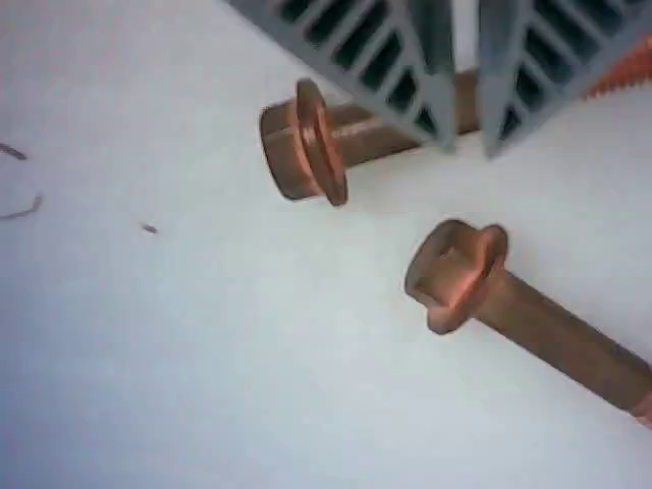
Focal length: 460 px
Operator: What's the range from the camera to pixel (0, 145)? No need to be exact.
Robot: Roughly 8 inches
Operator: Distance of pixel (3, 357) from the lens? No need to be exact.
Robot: Roughly 7 inches
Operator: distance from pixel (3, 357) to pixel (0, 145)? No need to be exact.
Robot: Roughly 4 inches
